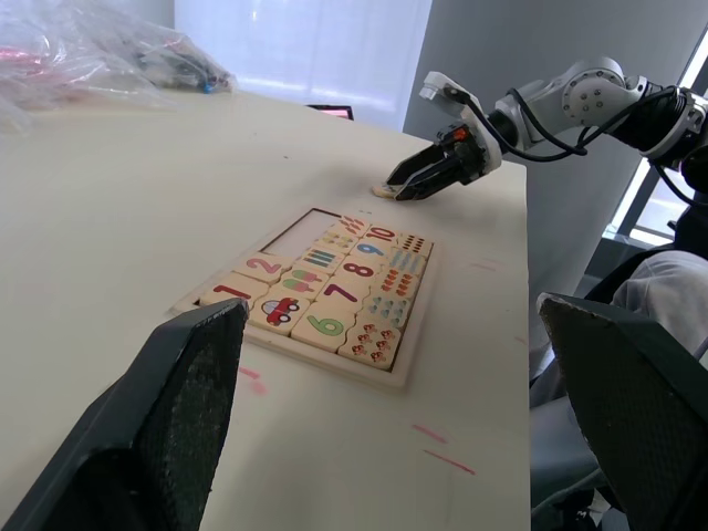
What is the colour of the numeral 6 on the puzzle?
Green
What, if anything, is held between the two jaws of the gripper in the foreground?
The gripper in the foreground is holding nothing, as its jaws are open and empty.
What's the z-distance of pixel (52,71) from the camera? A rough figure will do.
about 494 millimetres
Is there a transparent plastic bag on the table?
Yes, there is.
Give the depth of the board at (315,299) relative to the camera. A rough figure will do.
about 260 millimetres
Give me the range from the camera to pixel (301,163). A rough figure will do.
about 513 millimetres
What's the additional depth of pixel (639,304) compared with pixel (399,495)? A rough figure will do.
about 591 millimetres
